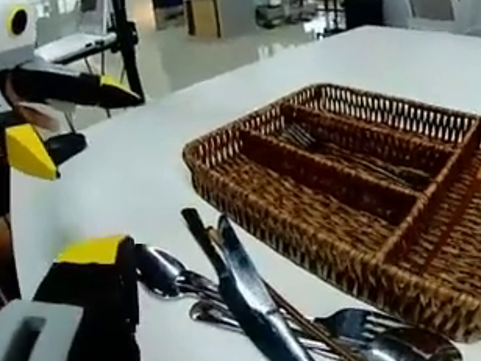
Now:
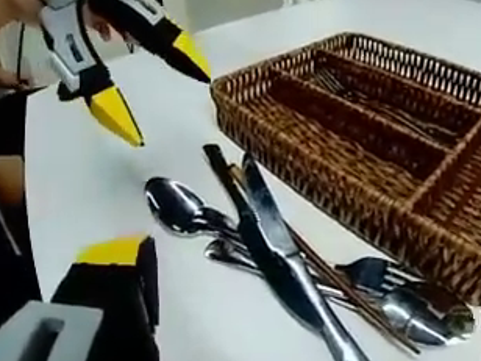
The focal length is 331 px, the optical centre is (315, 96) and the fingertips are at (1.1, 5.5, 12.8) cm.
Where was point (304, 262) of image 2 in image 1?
[284, 317]
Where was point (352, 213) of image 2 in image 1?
[327, 267]
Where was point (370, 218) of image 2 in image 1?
[345, 270]
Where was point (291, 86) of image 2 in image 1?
[261, 145]
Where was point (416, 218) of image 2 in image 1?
[388, 268]
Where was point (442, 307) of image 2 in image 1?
[428, 348]
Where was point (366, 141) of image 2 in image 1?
[339, 193]
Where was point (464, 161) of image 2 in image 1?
[439, 202]
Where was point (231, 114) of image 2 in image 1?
[204, 178]
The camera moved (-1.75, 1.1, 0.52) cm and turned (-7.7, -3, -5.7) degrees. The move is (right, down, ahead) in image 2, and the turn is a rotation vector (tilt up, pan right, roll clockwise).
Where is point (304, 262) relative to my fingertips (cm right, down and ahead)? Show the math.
In image 1: (284, 317)
Lens distortion: too large to triangulate
Depth by eye ≈ 21.5 cm
Right of the camera ≈ -0.8 cm
Down from the camera ≈ 11.8 cm
From the fingertips = (right, down, depth) - fingertips = (-0.8, 11.8, 21.5) - (1.1, 5.5, 12.8) = (-1.9, 6.3, 8.7) cm
Between the fingers? no
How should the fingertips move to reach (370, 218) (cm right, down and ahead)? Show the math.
In image 1: (345, 270)
Lens distortion: too large to triangulate
Depth by eye ≈ 22.6 cm
Right of the camera ≈ 4.0 cm
Down from the camera ≈ 8.8 cm
From the fingertips = (right, down, depth) - fingertips = (4.0, 8.8, 22.6) - (1.1, 5.5, 12.8) = (2.9, 3.3, 9.8) cm
Between the fingers? no
